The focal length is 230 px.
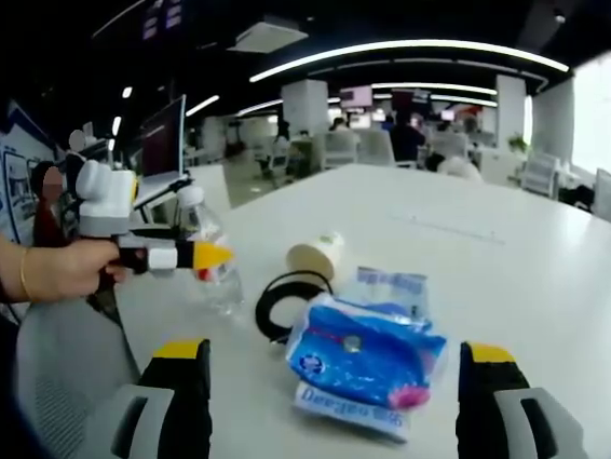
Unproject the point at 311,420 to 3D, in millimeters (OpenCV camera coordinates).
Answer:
(0, 170, 153)

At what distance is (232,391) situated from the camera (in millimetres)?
186

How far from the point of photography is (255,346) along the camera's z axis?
9.52 inches

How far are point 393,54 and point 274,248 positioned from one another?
547.6cm

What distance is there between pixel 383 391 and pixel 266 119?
640.0 centimetres

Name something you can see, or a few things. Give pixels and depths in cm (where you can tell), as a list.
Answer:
- black coiled cable (286, 302)
- crumpled blue tissue pack (367, 358): 17.4 cm

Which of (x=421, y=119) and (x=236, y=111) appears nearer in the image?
(x=421, y=119)

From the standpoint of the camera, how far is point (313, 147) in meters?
3.451

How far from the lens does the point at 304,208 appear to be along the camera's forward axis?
624 mm

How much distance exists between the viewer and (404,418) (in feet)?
0.416

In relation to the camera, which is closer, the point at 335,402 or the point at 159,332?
the point at 335,402

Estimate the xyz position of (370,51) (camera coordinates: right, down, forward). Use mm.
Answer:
(1310, -4041, 3829)

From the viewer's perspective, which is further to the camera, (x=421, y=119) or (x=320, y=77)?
(x=320, y=77)

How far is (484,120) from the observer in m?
3.639

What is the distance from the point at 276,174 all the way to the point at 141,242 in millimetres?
4242

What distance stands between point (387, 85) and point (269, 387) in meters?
6.326

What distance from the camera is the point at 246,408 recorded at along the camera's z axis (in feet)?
0.549

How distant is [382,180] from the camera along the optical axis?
823 mm
